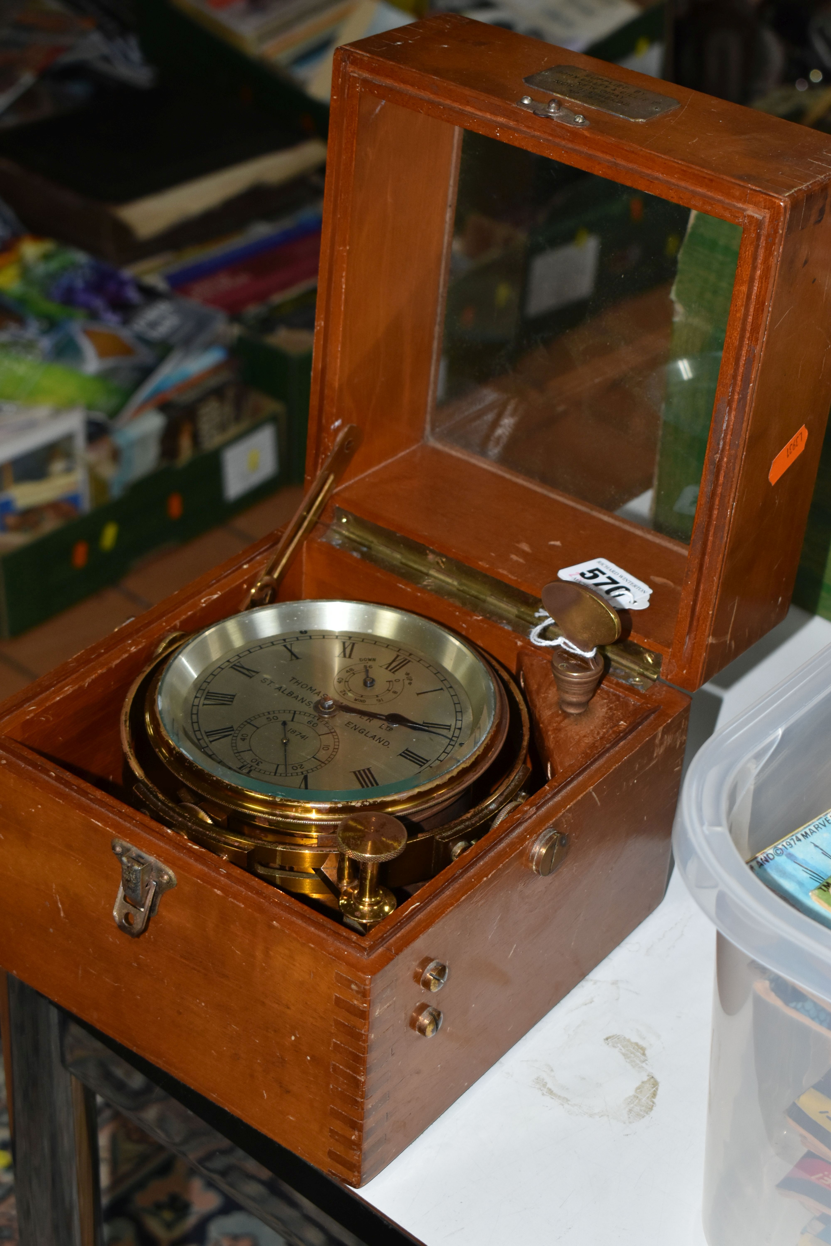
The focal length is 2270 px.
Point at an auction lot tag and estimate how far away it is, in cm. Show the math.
Pixel: (609, 583)
Opposite edges: (563, 567), (648, 599)
Size in pixels = sqrt((648 - 563)^2 + (599 - 567)^2) = 91 px
Actual size ≈ 3.3 cm
Depth = focal length * actual size / size in pixels = 2270 * 3.3 / 91 = 82.3 cm
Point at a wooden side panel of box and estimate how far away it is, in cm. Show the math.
Pixel: (526, 933)
Opposite edges: (362, 1176), (687, 698)
Size in pixels = sqrt((687 - 362)^2 + (1176 - 698)^2) = 578 px
Actual size ≈ 19.2 cm
Depth = focal length * actual size / size in pixels = 2270 * 19.2 / 578 = 75.4 cm
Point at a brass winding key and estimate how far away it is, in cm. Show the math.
Pixel: (581, 633)
Opposite edges: (578, 584), (579, 713)
Size in pixels = sqrt((579 - 578)^2 + (713 - 584)^2) = 129 px
Actual size ≈ 4.4 cm
Depth = focal length * actual size / size in pixels = 2270 * 4.4 / 129 = 77.4 cm
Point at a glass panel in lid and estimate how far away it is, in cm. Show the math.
Pixel: (582, 334)
Opposite edges: (515, 147), (679, 540)
Size in pixels = sqrt((679 - 515)^2 + (540 - 147)^2) = 426 px
Actual size ≈ 16.1 cm
Depth = focal length * actual size / size in pixels = 2270 * 16.1 / 426 = 85.8 cm
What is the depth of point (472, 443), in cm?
90.5
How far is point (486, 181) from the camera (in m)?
0.856
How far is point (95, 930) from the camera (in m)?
0.752
